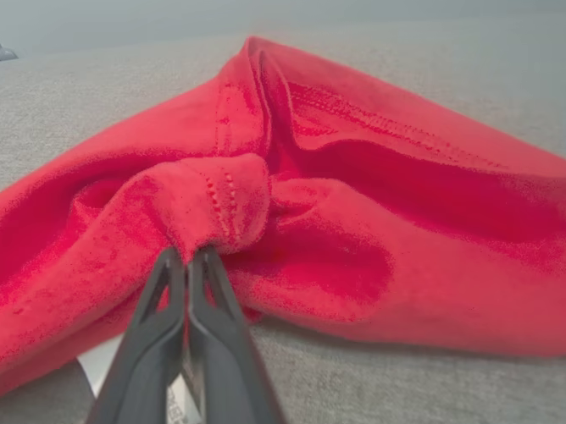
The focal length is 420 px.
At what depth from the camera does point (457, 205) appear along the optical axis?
13.7 centimetres

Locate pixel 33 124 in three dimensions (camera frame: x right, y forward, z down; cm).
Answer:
(-15.2, 23.2, -5.5)

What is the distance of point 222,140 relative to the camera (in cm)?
13.2

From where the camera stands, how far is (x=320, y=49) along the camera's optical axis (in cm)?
25.3

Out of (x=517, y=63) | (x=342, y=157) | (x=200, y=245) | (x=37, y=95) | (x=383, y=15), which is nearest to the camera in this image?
(x=200, y=245)

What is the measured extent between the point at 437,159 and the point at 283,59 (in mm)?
64

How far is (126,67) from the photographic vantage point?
0.276 meters

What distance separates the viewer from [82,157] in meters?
0.120

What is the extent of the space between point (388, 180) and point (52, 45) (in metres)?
0.724

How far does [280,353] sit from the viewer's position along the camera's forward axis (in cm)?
11.9

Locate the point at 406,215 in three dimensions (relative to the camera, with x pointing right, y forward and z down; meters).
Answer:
(0.037, 0.142, 0.001)

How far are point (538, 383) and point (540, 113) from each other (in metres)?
0.112

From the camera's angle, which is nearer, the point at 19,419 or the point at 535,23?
the point at 19,419

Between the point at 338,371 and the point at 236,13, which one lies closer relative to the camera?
the point at 338,371

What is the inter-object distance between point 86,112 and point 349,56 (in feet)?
0.499

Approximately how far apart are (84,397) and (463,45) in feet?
0.764

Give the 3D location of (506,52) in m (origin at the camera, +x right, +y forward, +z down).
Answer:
(0.102, 0.223, -0.075)

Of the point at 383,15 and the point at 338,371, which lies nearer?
the point at 338,371

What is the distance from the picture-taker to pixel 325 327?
11.4 centimetres

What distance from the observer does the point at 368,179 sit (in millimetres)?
145

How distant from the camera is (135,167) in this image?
12.6 cm

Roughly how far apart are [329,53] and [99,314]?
196 mm

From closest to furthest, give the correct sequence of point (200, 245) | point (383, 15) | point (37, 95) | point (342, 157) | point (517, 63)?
point (200, 245) → point (342, 157) → point (517, 63) → point (37, 95) → point (383, 15)
